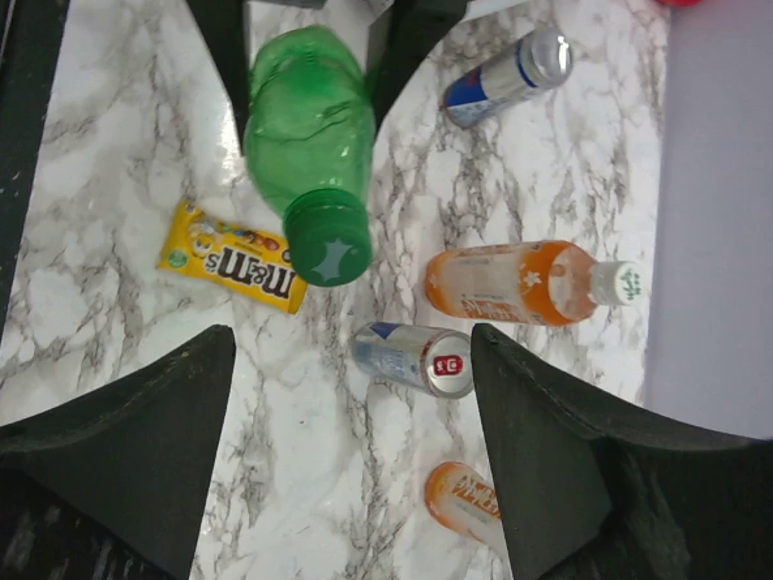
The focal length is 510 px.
jaw tips to the drink can near <426, 359> forward along the gripper's pointing direction (meters): 0.109
fingertip proximity the green bottle near <310, 129> or the dark green cap: dark green cap
gripper tip distance to the orange bottle near <548, 283> (meters): 0.257
fingertip distance (the white fruit basket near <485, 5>) (meters): 0.401
